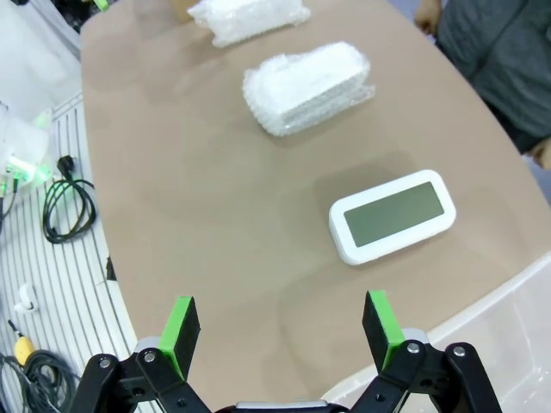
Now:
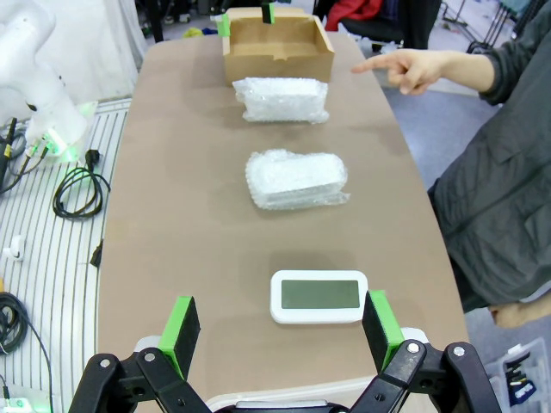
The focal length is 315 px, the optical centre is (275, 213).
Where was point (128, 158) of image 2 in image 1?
[101, 145]
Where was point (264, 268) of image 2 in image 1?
[312, 205]
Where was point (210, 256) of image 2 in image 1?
[241, 216]
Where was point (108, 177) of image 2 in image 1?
[91, 177]
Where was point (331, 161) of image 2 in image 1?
[344, 49]
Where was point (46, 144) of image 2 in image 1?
[13, 175]
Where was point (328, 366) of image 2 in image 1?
[428, 294]
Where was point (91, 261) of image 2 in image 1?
[108, 277]
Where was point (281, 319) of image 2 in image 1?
[357, 260]
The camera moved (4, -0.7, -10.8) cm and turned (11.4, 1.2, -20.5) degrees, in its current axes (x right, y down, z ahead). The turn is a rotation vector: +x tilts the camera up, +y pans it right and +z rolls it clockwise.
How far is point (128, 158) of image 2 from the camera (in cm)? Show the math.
Match in image 1: (101, 145)
Lens distortion: too large to triangulate
Depth by eye ≈ 57.2 cm
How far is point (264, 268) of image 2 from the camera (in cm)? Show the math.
Match in image 1: (312, 205)
Lens distortion: small
With the camera's turn undone = (312, 205) rotated by (-11.4, -1.2, 20.5) degrees = (295, 279)
Shift in x = 295 − 264 = 31 px
Pixels from centre = 295 − 275 = 20 px
Depth = (focal length × move right − pixels from centre × move ahead) ÷ shift = (315 × 4 − 20 × (-10.8)) ÷ 31 = (1260 − (-216)) ÷ 31 = 1476 ÷ 31 = 47.6 cm
